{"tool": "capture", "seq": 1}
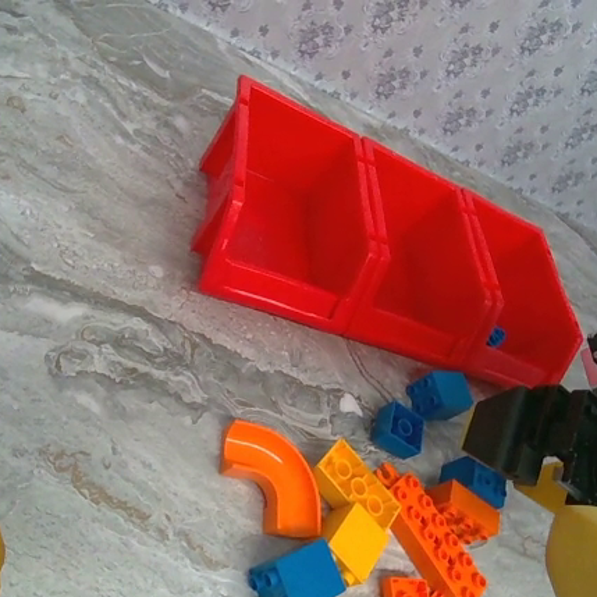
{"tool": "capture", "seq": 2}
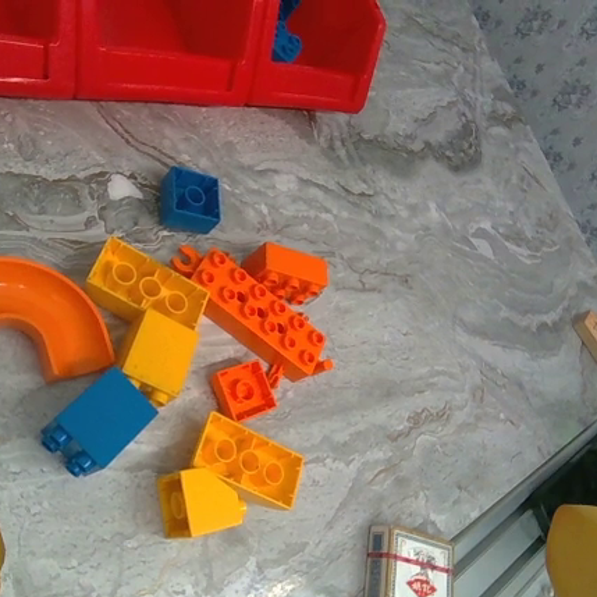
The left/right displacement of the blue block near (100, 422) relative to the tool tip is 78mm to the left.
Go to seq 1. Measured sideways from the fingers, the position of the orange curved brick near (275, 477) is 3mm to the right.
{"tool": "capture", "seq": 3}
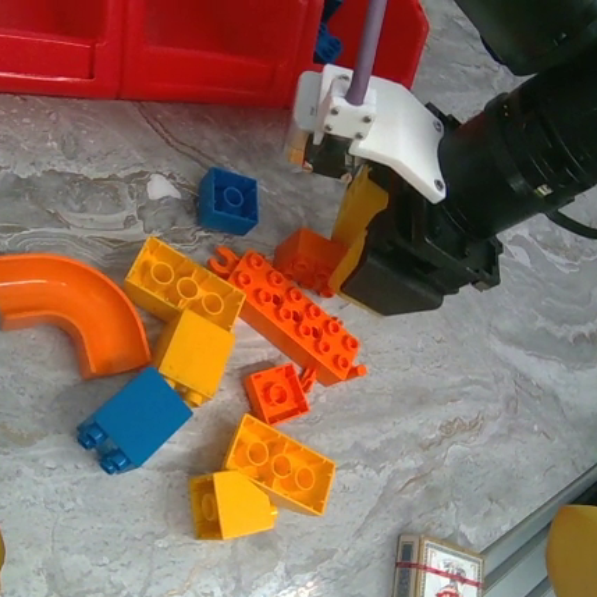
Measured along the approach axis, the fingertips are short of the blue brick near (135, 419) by 140mm.
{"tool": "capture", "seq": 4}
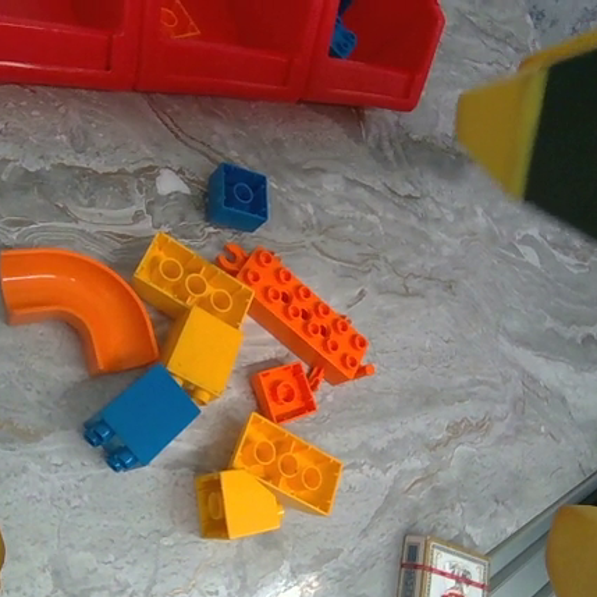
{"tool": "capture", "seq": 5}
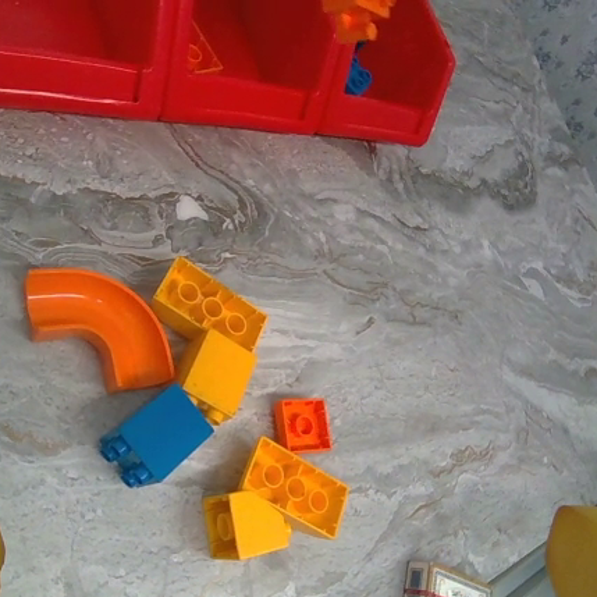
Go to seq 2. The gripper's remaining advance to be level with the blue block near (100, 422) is 138mm.
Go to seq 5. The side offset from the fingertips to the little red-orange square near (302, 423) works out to 19mm to the right.
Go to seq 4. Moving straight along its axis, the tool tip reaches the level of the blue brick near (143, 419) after 139mm.
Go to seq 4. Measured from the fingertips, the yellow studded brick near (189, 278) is 217mm away.
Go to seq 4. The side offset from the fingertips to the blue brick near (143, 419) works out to 58mm to the left.
